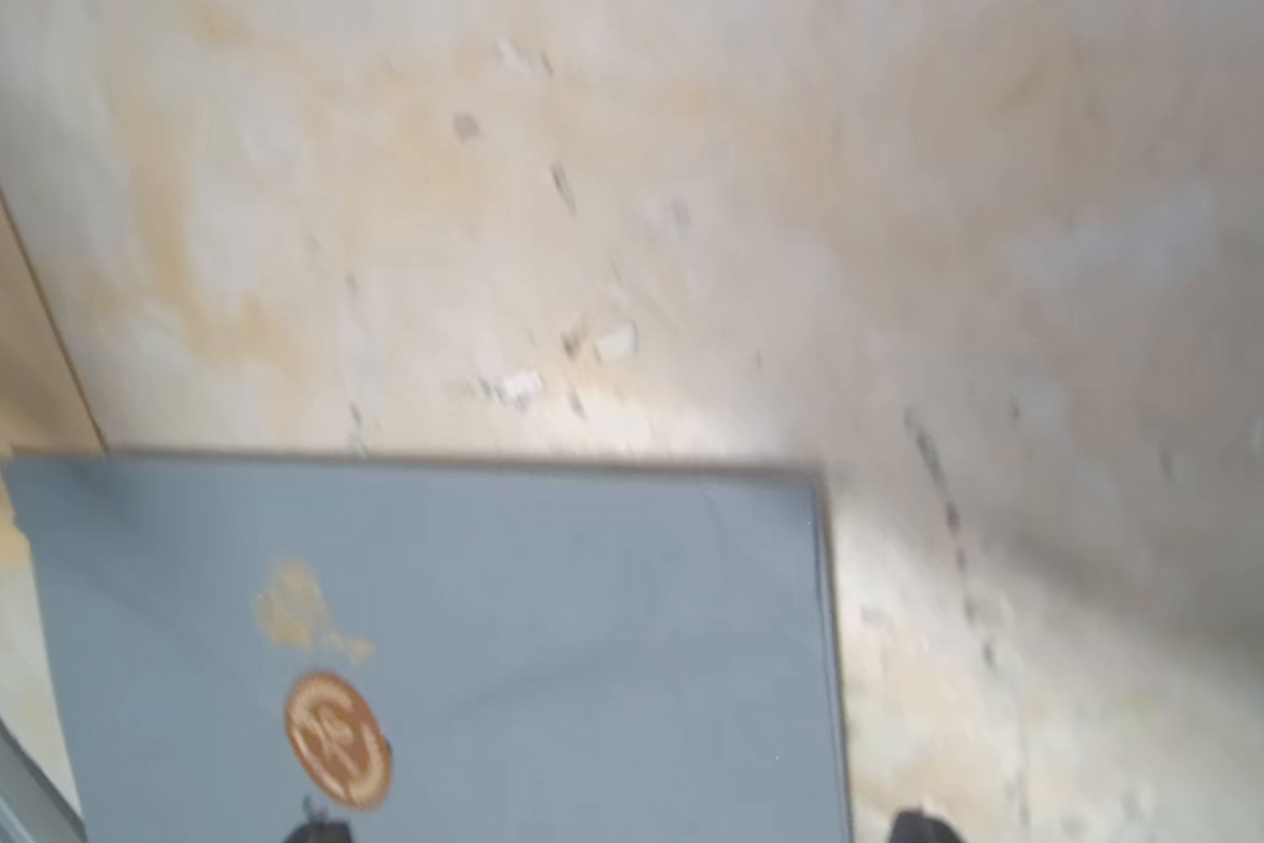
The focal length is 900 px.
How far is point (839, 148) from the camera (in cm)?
12.5
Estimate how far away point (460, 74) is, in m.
0.152
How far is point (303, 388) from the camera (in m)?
0.183
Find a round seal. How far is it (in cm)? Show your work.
Location: (336, 733)
Edges: (298, 680), (380, 803)
Apparent size = √((380 - 298)² + (803 - 680)²) = 148 px
True size ≈ 3.0 cm
Depth = focal length · true size / apparent size = 900 · 3.0 / 148 = 18.2 cm
